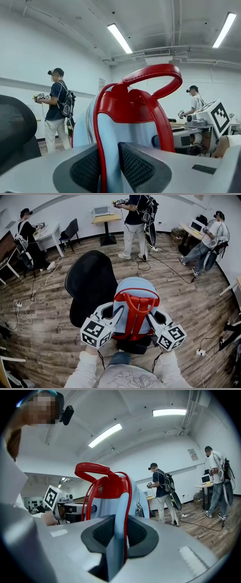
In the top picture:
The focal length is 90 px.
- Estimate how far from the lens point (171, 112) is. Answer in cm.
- 322.9 cm.
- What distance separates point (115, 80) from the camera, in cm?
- 436.2 cm.
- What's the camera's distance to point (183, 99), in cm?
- 308.6 cm.
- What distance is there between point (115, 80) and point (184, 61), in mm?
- 3197 mm.
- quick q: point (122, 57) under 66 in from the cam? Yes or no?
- No.
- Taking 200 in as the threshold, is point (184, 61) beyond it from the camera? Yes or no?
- No.
